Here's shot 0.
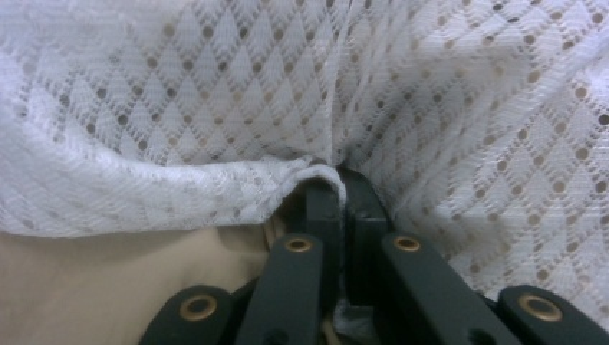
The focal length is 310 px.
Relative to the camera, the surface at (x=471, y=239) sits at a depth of 84 millimetres.
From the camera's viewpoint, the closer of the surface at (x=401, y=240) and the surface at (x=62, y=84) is the surface at (x=401, y=240).
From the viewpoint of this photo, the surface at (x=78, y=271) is 101 millimetres away.
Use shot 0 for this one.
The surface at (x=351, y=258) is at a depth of 80 millimetres.
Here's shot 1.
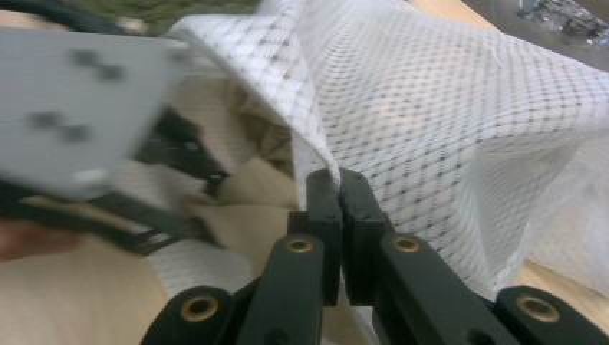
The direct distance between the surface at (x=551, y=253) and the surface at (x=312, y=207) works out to 272 millimetres.
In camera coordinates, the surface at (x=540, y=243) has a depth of 258 millimetres.
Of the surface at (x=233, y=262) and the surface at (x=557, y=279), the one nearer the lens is the surface at (x=233, y=262).
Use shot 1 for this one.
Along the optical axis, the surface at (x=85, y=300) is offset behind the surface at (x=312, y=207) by 108 millimetres.
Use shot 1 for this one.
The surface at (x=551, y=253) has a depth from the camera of 256 millimetres.
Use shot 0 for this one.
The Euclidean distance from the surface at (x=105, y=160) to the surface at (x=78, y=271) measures 44 millimetres.
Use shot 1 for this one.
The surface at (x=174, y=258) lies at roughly 211 millimetres from the camera.
